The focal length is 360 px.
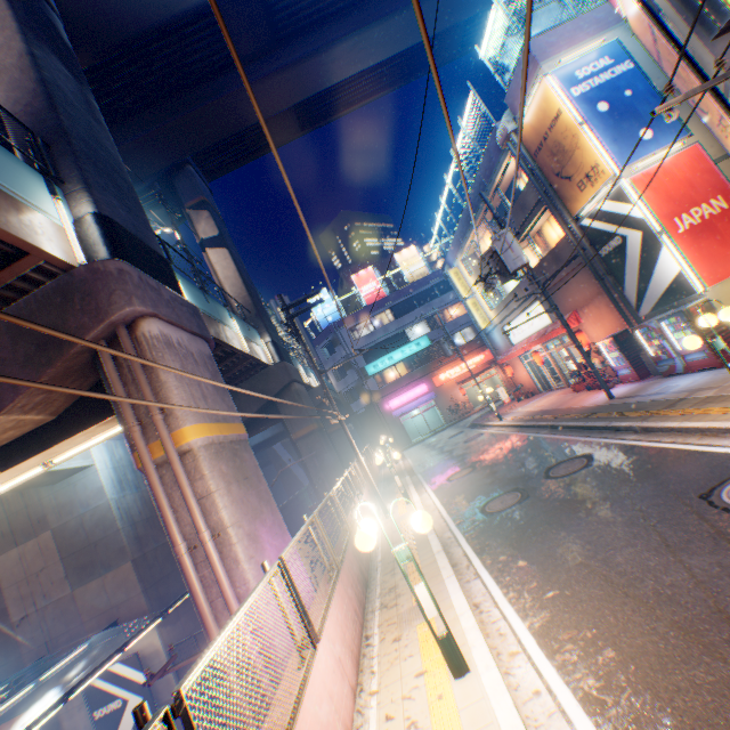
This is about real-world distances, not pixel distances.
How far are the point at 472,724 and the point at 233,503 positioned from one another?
5.86 m

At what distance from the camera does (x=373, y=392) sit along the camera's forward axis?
1574 inches

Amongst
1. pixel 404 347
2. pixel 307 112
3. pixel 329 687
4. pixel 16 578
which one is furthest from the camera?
pixel 404 347

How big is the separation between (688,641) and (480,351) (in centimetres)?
3778

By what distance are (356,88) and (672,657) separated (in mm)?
33465

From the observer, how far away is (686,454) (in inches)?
297

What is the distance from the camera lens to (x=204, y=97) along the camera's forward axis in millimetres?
21500

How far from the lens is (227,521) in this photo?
7691 millimetres

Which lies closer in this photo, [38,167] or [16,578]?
[38,167]

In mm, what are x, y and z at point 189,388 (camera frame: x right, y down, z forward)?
(-4130, 552, 8609)

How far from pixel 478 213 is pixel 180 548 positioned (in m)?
21.8

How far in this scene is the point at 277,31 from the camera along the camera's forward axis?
21156 millimetres

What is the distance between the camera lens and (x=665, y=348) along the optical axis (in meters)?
12.5

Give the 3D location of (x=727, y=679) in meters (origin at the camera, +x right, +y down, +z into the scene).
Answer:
(3.25, 2.82, 3.28)

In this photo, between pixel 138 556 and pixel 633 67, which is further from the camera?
pixel 138 556

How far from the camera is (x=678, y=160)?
11977mm

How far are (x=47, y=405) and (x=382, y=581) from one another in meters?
8.76

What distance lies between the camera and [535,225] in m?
18.2

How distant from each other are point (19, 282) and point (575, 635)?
12.0 m

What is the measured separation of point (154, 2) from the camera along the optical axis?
16.3 m

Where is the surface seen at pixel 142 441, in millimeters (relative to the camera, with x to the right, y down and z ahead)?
(-4687, 1618, 7672)

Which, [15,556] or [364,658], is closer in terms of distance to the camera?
[364,658]

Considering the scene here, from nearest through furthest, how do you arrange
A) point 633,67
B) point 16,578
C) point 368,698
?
point 368,698
point 633,67
point 16,578
